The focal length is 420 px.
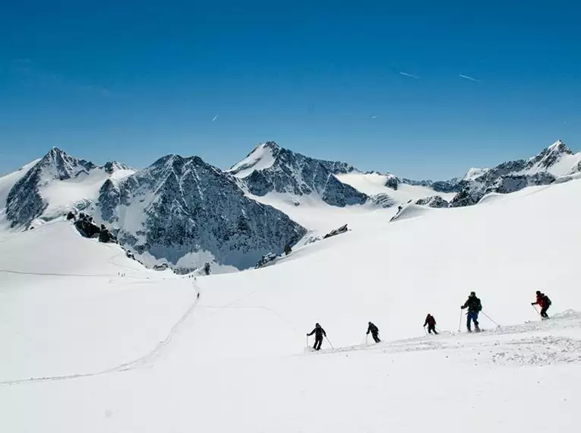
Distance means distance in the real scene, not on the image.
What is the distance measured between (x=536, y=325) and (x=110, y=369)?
2304cm

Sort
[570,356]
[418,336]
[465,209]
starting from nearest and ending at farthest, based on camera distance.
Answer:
[570,356] → [418,336] → [465,209]

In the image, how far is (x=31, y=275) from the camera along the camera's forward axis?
243ft

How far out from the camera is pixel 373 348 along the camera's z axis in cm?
2030

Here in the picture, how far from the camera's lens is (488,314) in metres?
27.2

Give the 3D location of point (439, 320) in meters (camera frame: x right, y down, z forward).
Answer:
(10.08, 7.02, 28.14)

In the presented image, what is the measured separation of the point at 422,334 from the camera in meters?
25.6

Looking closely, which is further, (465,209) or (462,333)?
(465,209)

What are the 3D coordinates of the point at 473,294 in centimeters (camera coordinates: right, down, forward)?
(965, 411, 2192)

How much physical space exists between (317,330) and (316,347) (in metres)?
0.96

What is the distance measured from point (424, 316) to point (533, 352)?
602 inches

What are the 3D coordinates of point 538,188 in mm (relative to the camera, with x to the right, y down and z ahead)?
(42567, -4751, 71250)

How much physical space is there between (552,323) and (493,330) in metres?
2.66

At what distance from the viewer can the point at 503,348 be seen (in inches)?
613

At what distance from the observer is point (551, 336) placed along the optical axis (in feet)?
54.6

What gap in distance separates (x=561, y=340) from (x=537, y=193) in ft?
184

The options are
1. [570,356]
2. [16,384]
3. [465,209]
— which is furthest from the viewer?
[465,209]

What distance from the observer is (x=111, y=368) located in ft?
81.7

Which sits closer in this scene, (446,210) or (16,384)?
(16,384)

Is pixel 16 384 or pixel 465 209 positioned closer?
pixel 16 384

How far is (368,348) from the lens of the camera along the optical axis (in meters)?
20.6

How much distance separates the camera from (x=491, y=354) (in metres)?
14.8

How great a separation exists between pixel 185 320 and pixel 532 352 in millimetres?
30120
